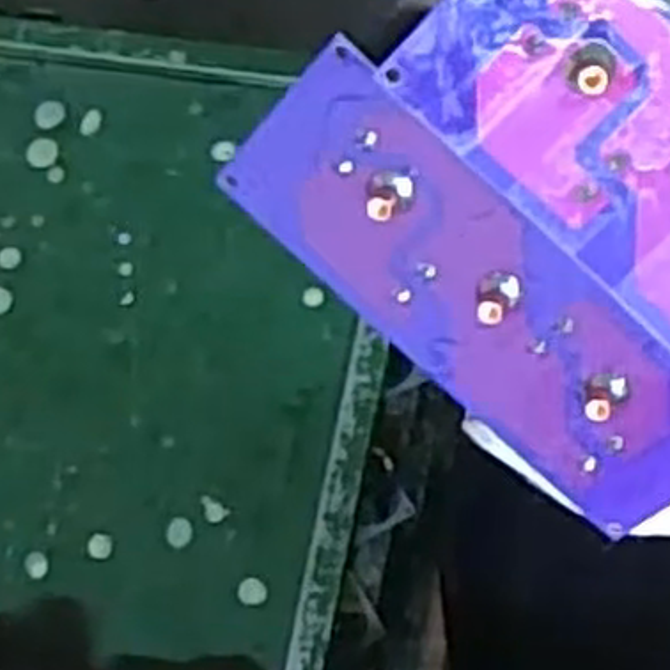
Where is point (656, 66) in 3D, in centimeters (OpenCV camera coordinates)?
(6.9, -5.8, 27.0)

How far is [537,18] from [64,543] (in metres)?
0.53

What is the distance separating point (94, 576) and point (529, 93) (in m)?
0.51

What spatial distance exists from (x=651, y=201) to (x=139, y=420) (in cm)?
50.2

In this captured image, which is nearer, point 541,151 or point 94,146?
point 541,151

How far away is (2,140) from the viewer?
823 millimetres

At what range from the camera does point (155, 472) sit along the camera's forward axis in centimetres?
73.4

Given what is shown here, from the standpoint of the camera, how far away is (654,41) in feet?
0.88

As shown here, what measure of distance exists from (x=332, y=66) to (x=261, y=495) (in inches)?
18.02

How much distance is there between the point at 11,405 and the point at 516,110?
0.54 m

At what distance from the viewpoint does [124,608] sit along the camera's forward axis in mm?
710

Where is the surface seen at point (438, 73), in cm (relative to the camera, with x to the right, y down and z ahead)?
(2.2, -5.6, 27.5)

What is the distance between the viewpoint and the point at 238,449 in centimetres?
73.1

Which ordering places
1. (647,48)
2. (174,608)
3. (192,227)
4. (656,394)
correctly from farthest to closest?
(192,227)
(174,608)
(656,394)
(647,48)

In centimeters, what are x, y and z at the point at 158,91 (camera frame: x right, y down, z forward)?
(-10.8, -15.1, 81.0)

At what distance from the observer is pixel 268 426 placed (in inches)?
28.88

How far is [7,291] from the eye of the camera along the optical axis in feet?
2.59

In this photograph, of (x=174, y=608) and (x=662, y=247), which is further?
(x=174, y=608)

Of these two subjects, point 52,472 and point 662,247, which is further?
point 52,472

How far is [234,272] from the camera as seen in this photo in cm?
76.8

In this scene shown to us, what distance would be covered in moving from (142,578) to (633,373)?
463 mm

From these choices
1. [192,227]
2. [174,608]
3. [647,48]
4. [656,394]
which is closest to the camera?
[647,48]

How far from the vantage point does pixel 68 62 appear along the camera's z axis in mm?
827
